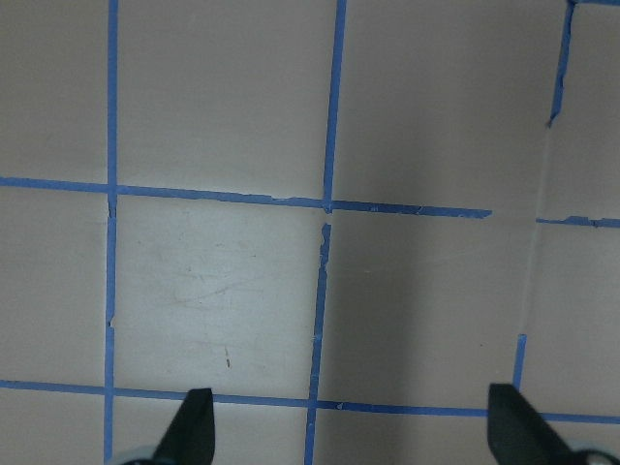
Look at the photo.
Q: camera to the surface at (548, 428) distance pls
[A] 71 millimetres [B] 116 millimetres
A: B
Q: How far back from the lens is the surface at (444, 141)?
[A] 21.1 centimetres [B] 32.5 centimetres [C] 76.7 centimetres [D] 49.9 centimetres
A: D
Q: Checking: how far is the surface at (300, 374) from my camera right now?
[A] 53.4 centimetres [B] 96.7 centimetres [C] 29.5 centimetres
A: A
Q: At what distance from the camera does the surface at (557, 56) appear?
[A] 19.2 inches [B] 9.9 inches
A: A
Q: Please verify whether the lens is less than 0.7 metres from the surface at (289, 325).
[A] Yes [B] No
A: A
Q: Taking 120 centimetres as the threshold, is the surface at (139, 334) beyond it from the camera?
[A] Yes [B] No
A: B
